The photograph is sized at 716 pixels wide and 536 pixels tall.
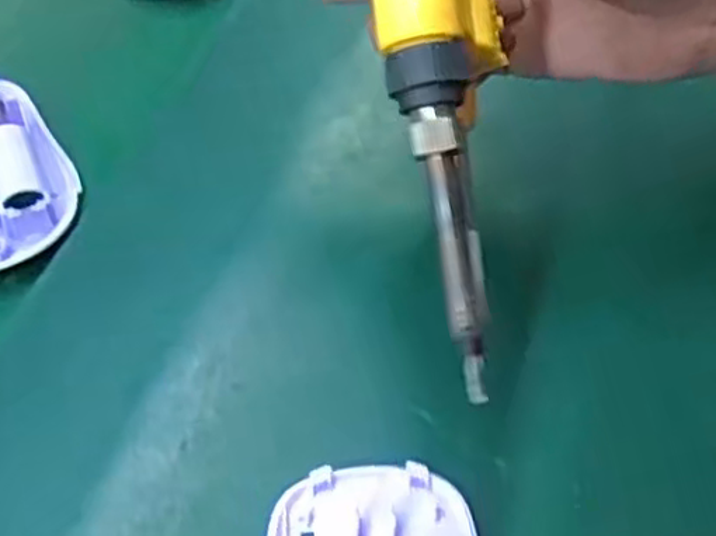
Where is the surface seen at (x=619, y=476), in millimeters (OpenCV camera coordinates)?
(76, 60, 250)

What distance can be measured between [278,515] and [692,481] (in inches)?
4.69

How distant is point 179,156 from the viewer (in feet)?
1.05

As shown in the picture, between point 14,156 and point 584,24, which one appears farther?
point 14,156

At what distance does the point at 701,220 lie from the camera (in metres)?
0.31

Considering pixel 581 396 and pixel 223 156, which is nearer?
pixel 581 396

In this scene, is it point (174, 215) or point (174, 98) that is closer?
point (174, 215)

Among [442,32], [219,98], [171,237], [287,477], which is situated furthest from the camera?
[219,98]

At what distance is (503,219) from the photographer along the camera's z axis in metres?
0.30

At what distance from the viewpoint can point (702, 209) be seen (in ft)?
1.03

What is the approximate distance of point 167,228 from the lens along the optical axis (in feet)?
1.00

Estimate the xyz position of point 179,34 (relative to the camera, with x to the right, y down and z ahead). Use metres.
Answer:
(-0.073, -0.095, 0.363)

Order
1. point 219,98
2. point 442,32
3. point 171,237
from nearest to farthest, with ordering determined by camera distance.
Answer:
point 442,32
point 171,237
point 219,98

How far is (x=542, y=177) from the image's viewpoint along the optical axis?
31.7 cm

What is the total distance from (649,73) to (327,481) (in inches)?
6.18

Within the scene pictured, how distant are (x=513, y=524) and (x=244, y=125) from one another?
0.567 feet

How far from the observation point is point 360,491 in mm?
242

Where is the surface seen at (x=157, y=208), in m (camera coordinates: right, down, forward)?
(-0.069, -0.021, 0.308)

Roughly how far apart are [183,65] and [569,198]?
0.524ft

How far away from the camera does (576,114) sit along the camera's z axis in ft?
1.07

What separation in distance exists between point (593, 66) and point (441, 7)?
95 millimetres

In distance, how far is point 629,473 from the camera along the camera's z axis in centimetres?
25.1

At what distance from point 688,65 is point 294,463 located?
169 millimetres
